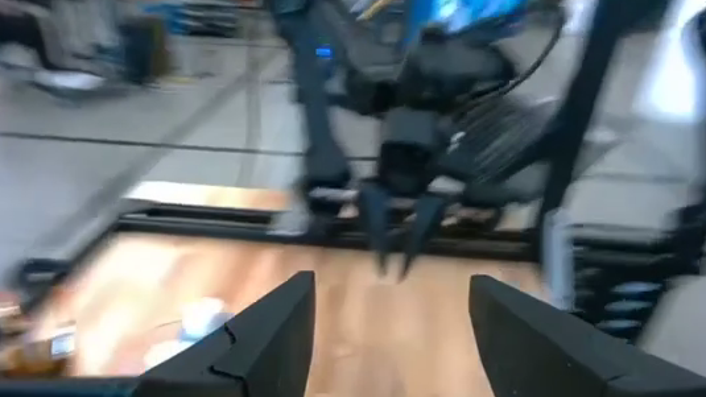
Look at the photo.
farther from camera (the spot at (285, 319) vs the spot at (279, 169)) ... The spot at (279, 169).
measured depth of the spot at (62, 218) ... 2.3 m.
line length the spot at (62, 218) to the spot at (114, 1) ... 2.7 m.
